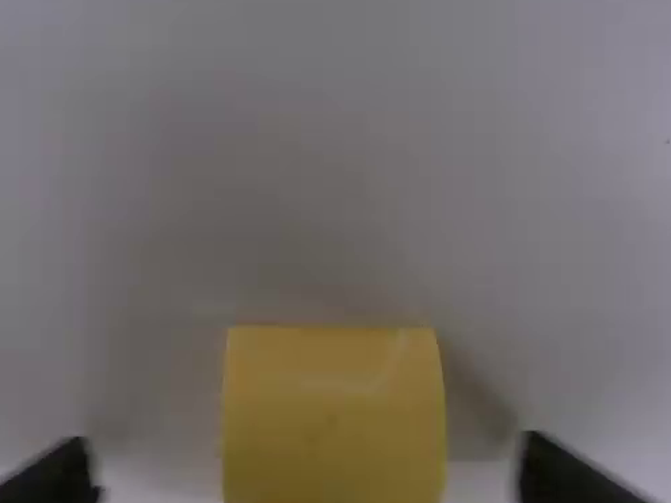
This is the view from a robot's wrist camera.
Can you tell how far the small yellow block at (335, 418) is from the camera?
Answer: 75 mm
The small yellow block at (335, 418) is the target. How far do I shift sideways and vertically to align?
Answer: right 4 mm and up 21 mm
